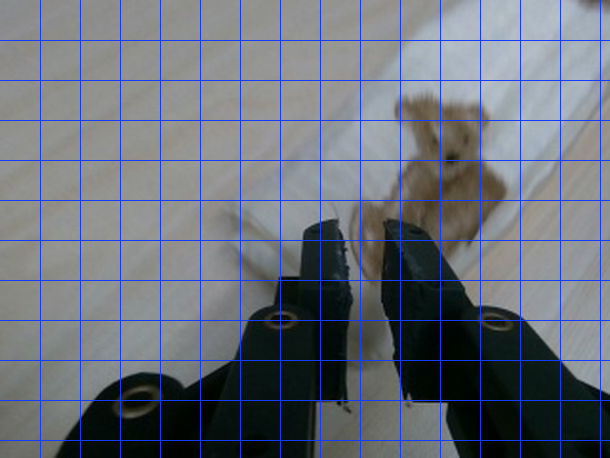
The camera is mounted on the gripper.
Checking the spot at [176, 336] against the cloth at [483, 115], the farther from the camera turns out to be the cloth at [483, 115].
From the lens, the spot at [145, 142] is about 173 mm away.
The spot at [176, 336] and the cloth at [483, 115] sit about 148 mm from each other.
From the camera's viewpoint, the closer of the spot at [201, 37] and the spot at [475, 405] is the spot at [475, 405].
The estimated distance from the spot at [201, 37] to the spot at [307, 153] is 84 mm.
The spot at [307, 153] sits 168 mm from the camera.
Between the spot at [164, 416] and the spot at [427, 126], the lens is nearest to the spot at [164, 416].
